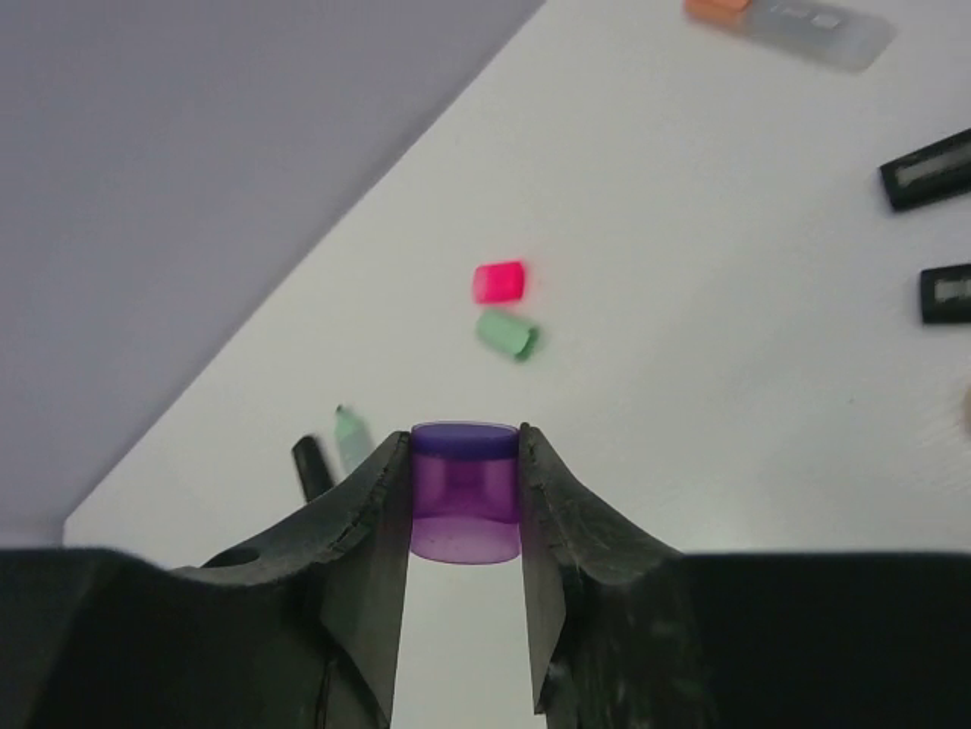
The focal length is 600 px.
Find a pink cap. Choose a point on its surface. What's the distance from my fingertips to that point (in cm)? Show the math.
Where the fingertips would meet: pixel (467, 446), depth ≈ 14.9 cm
Pink cap: pixel (499, 281), depth ≈ 37.9 cm
Ahead = object depth - fingertip depth = 37.9 - 14.9 = 23.0 cm
Right of the fingertips ≈ 1.2 cm
Down from the fingertips ≈ -7.4 cm
Total distance = √(ahead² + right² + down²) = √(23.0² + 1.2² + (-7.4)²) = 24.2 cm
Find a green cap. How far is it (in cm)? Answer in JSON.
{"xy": [509, 334], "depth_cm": 36.1}
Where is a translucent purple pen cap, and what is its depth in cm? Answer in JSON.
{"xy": [466, 491], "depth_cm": 13.0}
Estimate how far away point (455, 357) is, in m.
0.402
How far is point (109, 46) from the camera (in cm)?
35.9
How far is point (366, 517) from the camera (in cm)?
9.2
